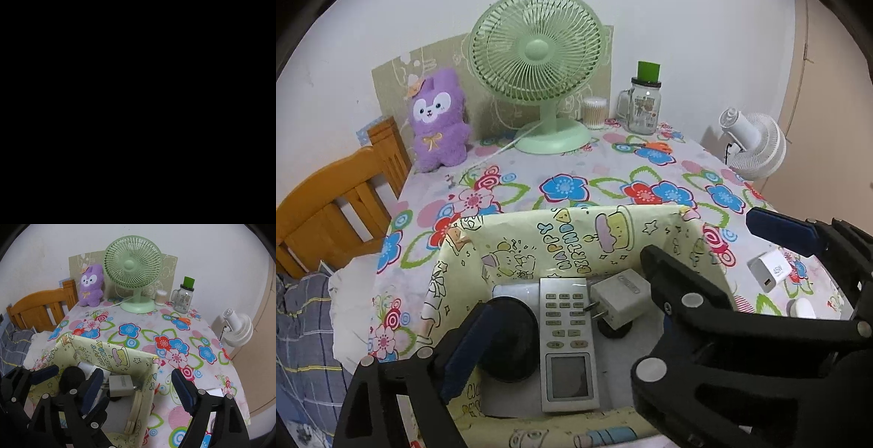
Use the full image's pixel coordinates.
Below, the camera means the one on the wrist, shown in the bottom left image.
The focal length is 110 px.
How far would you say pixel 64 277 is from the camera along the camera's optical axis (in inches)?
16.80

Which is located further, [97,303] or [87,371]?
[97,303]

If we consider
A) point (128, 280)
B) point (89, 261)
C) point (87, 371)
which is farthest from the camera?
point (89, 261)

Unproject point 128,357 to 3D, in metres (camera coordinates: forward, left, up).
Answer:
(0.180, 0.015, -0.026)

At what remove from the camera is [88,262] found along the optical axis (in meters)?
0.40

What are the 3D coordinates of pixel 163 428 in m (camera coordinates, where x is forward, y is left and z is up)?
(0.156, -0.053, -0.173)

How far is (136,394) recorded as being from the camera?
147 millimetres

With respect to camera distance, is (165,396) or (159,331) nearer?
(165,396)

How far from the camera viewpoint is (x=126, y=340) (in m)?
0.33

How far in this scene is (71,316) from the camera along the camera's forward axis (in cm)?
41.2

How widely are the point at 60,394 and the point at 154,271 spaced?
1.441 ft

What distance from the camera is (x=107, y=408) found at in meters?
0.18

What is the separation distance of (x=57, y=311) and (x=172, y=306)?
72.7 centimetres

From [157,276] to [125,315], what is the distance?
0.673 ft

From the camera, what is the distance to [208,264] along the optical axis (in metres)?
0.39

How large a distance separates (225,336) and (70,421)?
0.88m

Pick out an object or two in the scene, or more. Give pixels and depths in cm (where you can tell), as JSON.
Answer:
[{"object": "green desk fan", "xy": [133, 274], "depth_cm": 30.0}, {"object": "purple plush toy", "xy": [91, 286], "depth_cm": 41.6}, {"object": "white plug charger", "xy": [121, 386], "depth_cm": 18.3}, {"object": "yellow cartoon-print box", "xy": [110, 355], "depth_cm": 18.8}, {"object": "green lid", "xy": [188, 282], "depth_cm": 38.2}, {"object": "white fan", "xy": [238, 327]}]

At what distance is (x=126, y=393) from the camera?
184 mm
